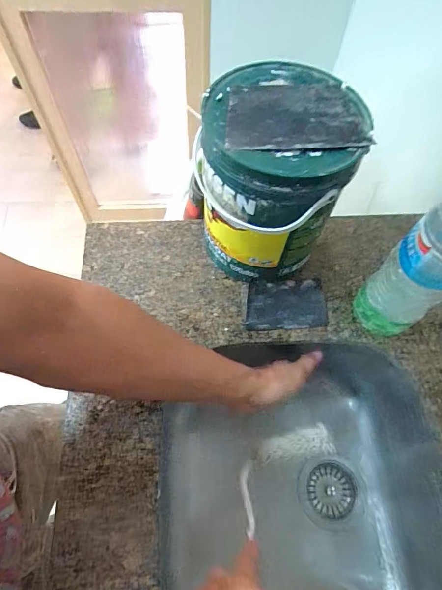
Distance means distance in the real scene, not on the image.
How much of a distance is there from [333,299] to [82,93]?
130.5 cm

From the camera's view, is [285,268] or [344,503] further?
[344,503]

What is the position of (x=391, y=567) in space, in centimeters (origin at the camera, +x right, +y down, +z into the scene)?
(25.1, 40.1, 53.5)

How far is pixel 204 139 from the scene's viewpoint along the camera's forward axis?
0.37 m

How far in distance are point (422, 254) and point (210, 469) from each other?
456 mm

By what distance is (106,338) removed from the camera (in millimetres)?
341

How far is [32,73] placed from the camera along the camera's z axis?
37.85 inches

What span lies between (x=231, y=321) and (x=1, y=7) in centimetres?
91.0

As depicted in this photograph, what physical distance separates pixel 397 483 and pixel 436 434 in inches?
6.12

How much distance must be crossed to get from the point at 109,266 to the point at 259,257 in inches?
8.53

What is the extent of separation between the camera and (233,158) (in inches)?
13.29

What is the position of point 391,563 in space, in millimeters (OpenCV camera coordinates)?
(252, 397, 539)

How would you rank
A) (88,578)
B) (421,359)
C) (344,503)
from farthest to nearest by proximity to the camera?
1. (344,503)
2. (421,359)
3. (88,578)

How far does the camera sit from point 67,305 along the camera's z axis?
31.5cm

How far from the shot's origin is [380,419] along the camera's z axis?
0.58 metres

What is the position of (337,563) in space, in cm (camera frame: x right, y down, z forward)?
(17.3, 39.8, 53.8)

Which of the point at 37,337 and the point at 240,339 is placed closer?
the point at 37,337

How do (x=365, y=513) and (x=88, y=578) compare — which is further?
(x=365, y=513)

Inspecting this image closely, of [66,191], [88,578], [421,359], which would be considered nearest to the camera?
[88,578]

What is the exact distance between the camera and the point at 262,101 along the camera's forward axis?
1.221ft

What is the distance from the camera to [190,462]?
0.58 m

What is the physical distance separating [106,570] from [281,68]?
1.824 feet

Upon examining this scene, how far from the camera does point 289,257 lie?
1.514 feet
